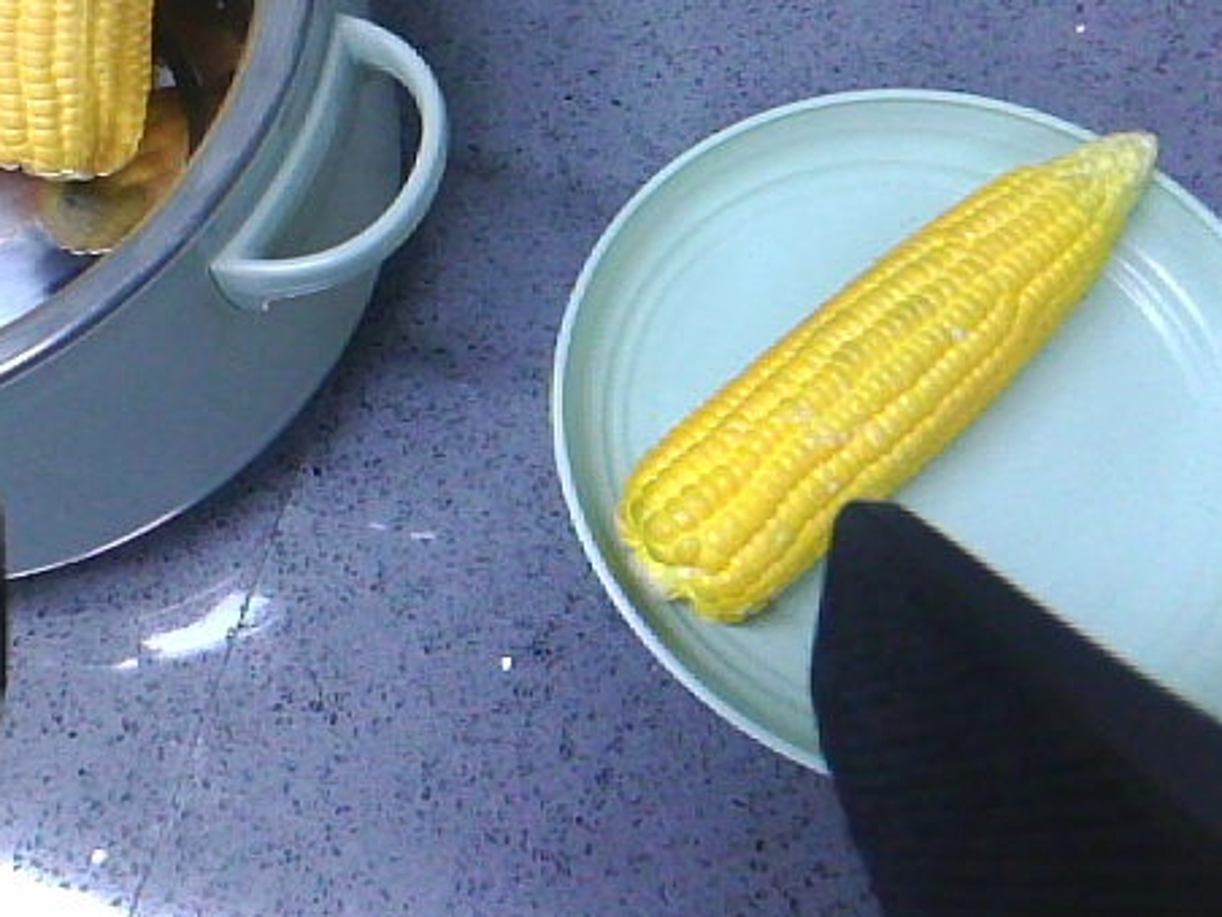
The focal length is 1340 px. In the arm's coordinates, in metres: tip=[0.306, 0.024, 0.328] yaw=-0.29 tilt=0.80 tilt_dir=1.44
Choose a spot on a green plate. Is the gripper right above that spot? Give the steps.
Green plate: at (1117, 485)
Going straight down, the gripper lands at: (562, 777)
Gap right in the picture: about 0.150 m
Gap up in the picture: about 0.073 m
Picture right, in the arm's axes = (cos(yaw), sin(yaw)) = (cos(-0.29), sin(-0.29)) = (0.958, -0.286)
Picture up, in the arm's axes = (-sin(yaw), cos(yaw)) = (0.286, 0.958)
Move = gap right * picture right + gap up * picture up = 0.150 * (0.958, -0.286) + 0.073 * (0.286, 0.958) = (0.165, 0.027) m
Goal = tip + move = (0.306, 0.024) + (0.165, 0.027) = (0.471, 0.051) m
Length of the move = sqrt(0.165^2 + 0.027^2) = 0.167 m
Lined up (within 0.02 m)? 0.167 >= 0.02, so no
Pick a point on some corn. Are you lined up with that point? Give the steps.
Corn: at (896, 363)
Going straight down, the gripper lands at: (562, 777)
Gap right in the picture: about 0.089 m
Gap up in the picture: about 0.094 m
Picture right, in the arm's axes = (cos(yaw), sin(yaw)) = (cos(-0.29), sin(-0.29)) = (0.958, -0.286)
Picture up, in the arm's axes = (-sin(yaw), cos(yaw)) = (0.286, 0.958)
Move = gap right * picture right + gap up * picture up = 0.089 * (0.958, -0.286) + 0.094 * (0.286, 0.958) = (0.112, 0.065) m
Goal = tip + move = (0.306, 0.024) + (0.112, 0.065) = (0.418, 0.089) m
Length of the move = sqrt(0.112^2 + 0.065^2) = 0.129 m
Lined up (within 0.02 m)? 0.129 >= 0.02, so no
